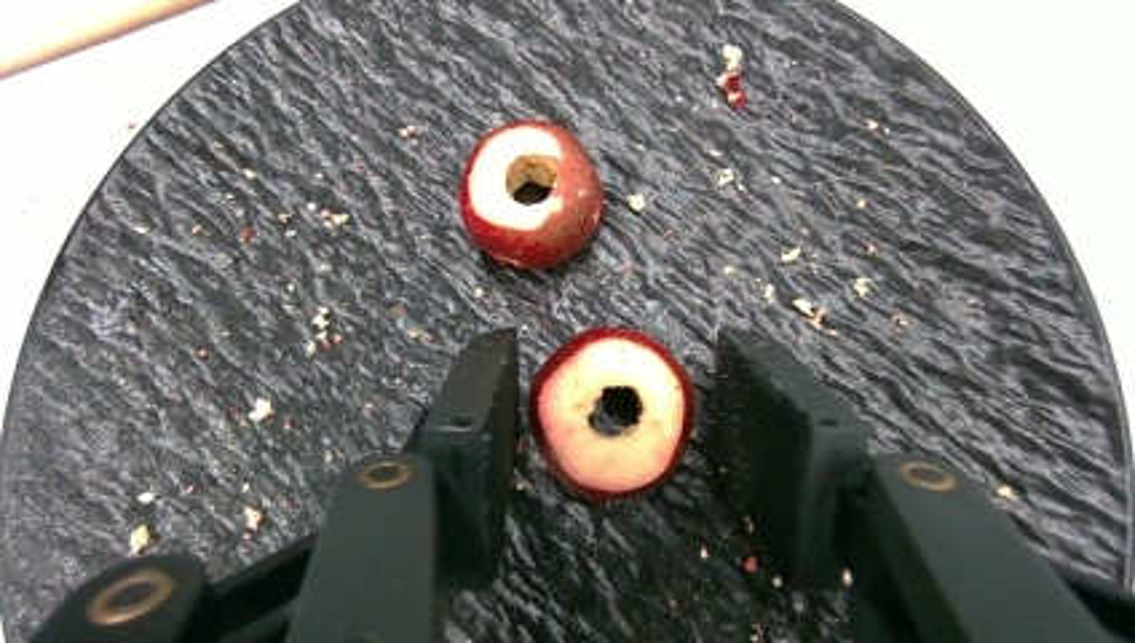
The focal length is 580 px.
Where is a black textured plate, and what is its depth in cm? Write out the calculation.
Pixel: (882, 180)
Endpoints: (36, 320), (1096, 320)
Size in pixels = 1096 − 36 = 1060 px
True size ≈ 20.7 cm
Distance from the camera = focal length × true size / size in pixels = 580 × 20.7 / 1060 = 11.3 cm
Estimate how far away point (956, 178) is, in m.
0.113
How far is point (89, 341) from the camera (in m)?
0.123
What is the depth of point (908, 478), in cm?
6.2
